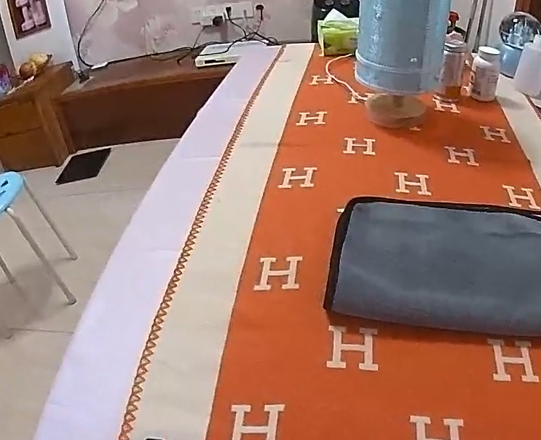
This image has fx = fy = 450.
distance camera the spot at (470, 22)
188.2 cm

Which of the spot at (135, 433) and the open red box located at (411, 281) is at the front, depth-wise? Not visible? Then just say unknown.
unknown

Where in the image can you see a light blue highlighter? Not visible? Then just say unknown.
unknown

How far is the spot at (120, 191) from me, looking through this camera?
203.1 cm

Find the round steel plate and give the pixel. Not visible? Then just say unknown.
unknown

